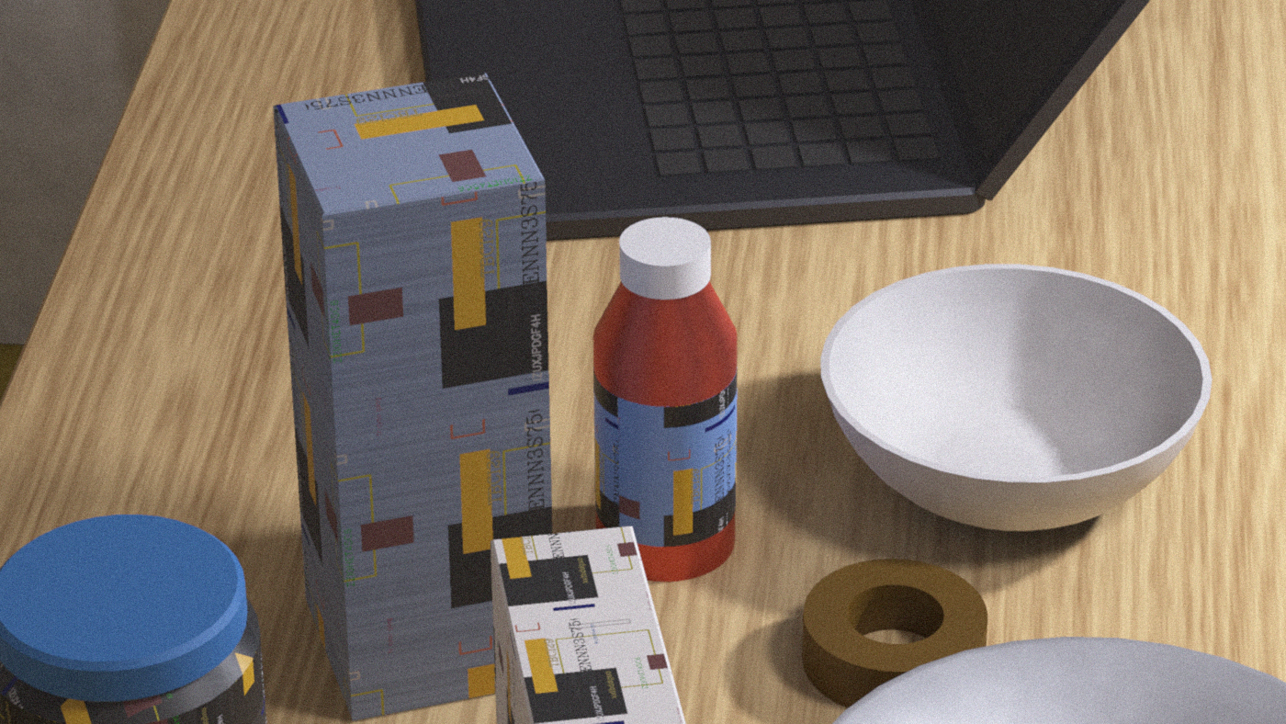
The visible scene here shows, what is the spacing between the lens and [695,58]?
62.82 inches

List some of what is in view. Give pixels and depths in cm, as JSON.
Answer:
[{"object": "bowl", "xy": [1014, 392], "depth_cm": 140.1}]

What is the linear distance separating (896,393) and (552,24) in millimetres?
308

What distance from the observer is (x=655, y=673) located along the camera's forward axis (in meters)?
1.02

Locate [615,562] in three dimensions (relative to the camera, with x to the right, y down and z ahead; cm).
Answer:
(-0.7, 5.5, 105.6)

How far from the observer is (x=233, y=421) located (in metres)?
1.40

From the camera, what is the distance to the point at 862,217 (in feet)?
4.96

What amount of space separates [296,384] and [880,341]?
0.781 feet

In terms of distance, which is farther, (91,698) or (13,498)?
(13,498)

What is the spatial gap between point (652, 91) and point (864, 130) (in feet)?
0.30

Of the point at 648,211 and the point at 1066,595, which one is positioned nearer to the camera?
the point at 1066,595

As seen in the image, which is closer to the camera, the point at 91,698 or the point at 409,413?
the point at 91,698

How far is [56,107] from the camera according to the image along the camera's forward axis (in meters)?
2.95

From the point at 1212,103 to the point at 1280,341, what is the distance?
176 millimetres

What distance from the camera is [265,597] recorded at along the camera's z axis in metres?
1.32

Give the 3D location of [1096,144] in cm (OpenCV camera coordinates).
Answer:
(18.3, -8.8, 156.2)

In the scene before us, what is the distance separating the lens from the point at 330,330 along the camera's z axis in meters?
1.17

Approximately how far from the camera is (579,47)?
1.61 metres
